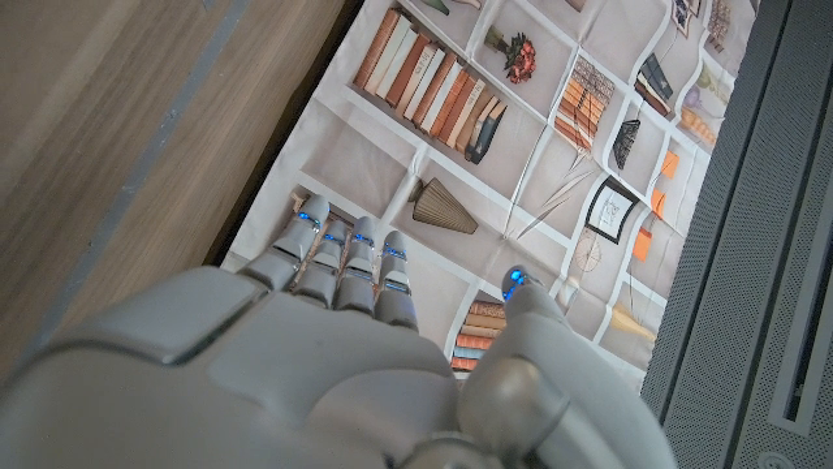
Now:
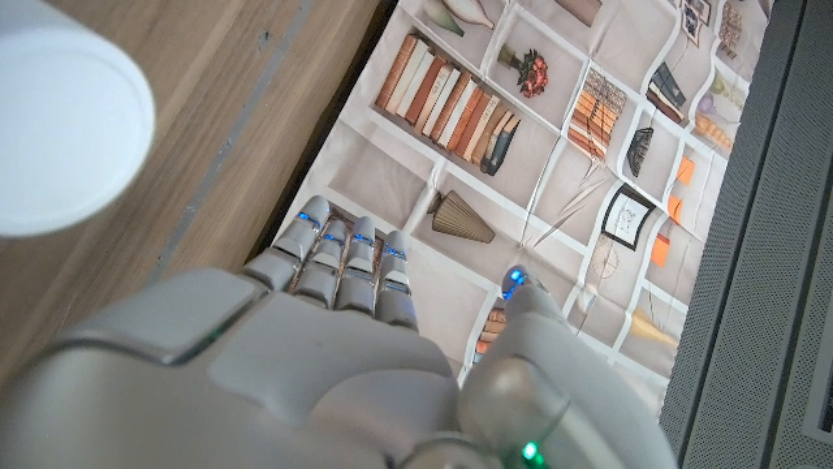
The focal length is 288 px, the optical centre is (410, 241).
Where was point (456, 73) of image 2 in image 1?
[440, 54]
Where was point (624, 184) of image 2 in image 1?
[609, 176]
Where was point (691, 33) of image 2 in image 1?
[681, 23]
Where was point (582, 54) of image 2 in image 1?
[571, 40]
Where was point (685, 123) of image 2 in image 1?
[671, 116]
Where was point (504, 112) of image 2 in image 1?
[490, 98]
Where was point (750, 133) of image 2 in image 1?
[732, 131]
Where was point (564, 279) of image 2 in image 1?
[546, 272]
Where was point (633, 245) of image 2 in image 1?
[616, 239]
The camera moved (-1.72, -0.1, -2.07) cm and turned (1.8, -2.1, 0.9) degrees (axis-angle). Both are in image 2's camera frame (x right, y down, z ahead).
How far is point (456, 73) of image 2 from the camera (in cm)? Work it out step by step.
In image 1: (440, 54)
Lens distortion: small, but non-square pixels can throw off triangulation
Depth by eye ≈ 52.4 cm
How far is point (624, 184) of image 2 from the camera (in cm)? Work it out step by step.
In image 1: (609, 176)
Lens distortion: small
With the camera's turn undone = (609, 176) rotated by (-1.8, 2.1, -0.9) degrees = (623, 181)
Disparity in y = 181 − 184 = -3 px, too small to triangulate
Depth by eye ≈ 60.9 cm
